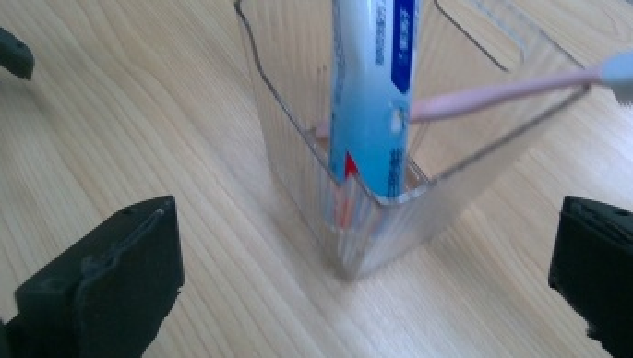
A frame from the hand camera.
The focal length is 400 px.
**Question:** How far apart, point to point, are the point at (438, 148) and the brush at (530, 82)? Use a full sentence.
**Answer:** The 3D distance between the point at (438, 148) and the brush at (530, 82) comes to 8.1 cm.

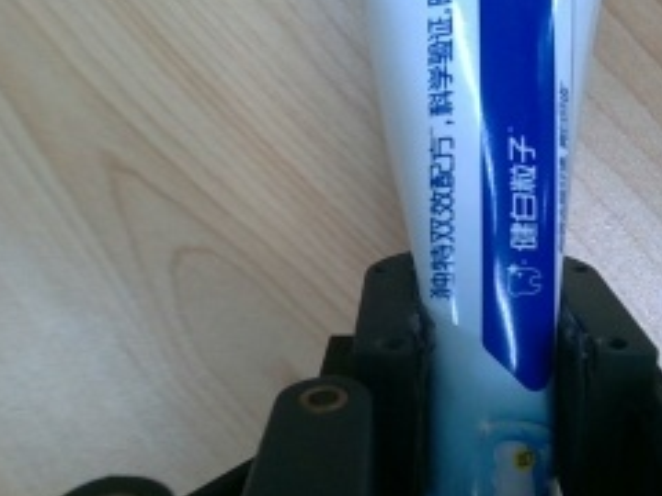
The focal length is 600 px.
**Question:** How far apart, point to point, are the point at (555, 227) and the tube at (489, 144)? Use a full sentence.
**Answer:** The 3D distance between the point at (555, 227) and the tube at (489, 144) comes to 1.5 cm.

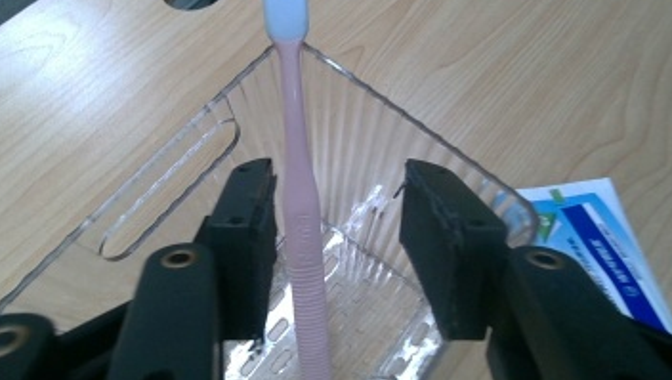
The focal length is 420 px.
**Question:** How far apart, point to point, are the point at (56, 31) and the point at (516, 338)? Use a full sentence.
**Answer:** The 3D distance between the point at (56, 31) and the point at (516, 338) comes to 33.9 cm.

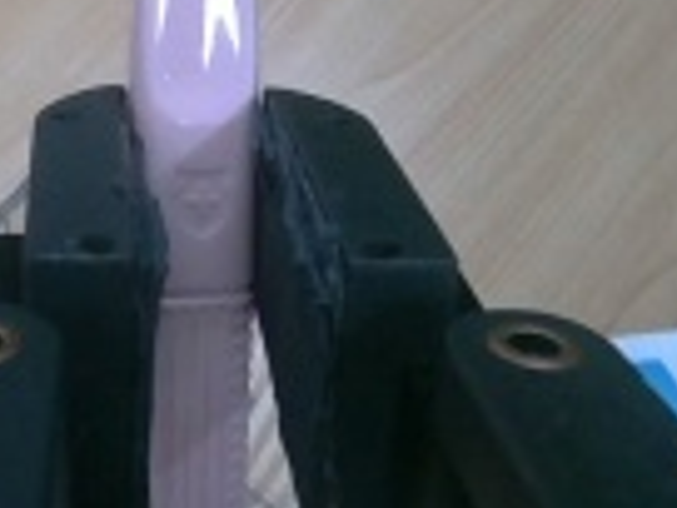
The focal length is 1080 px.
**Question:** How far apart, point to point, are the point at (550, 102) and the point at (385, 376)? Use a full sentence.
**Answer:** The 3D distance between the point at (550, 102) and the point at (385, 376) comes to 28.1 cm.

